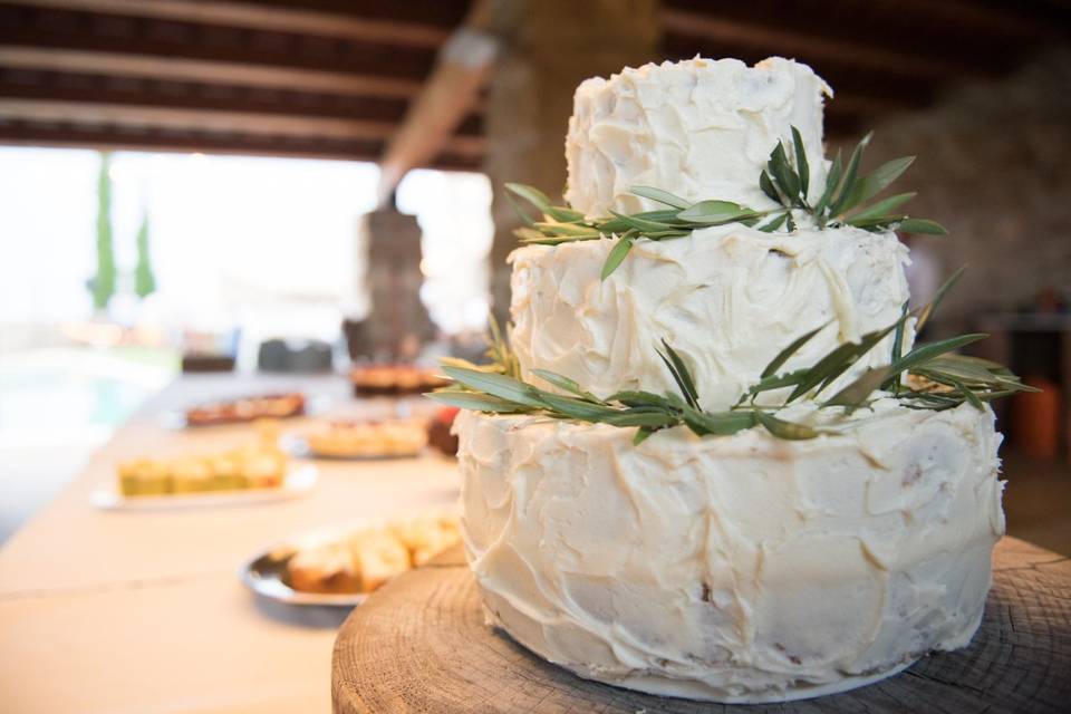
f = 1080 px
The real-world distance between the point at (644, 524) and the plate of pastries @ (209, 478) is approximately 80cm.
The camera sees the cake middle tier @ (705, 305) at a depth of 60cm.
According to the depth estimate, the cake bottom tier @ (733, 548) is 56cm from the camera.
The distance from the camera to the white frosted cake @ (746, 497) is 56cm.
